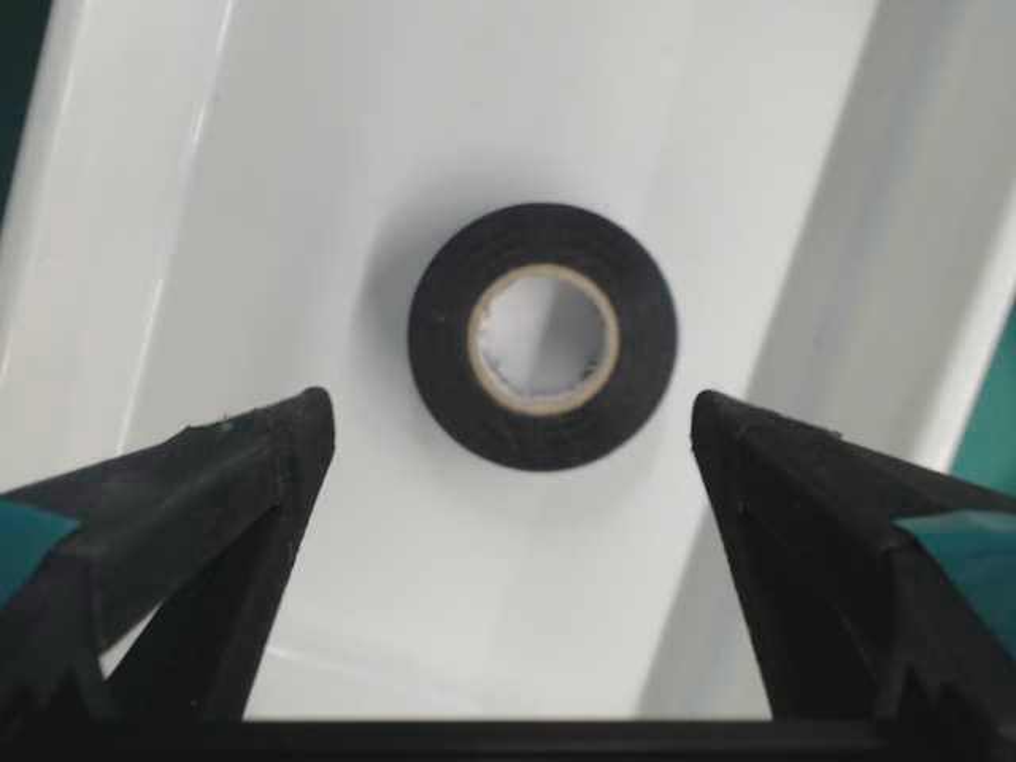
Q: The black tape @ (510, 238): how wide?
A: 2.5 in
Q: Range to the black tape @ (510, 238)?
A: 9.4 in
